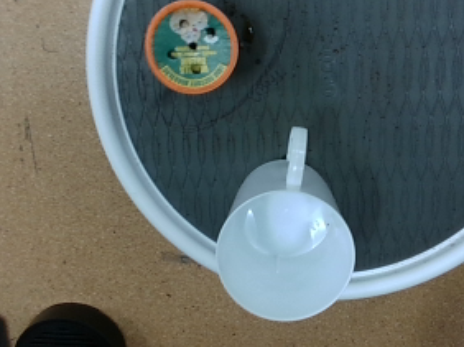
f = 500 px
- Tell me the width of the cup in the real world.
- 6.9 cm
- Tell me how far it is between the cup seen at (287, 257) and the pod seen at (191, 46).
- 14.9 cm
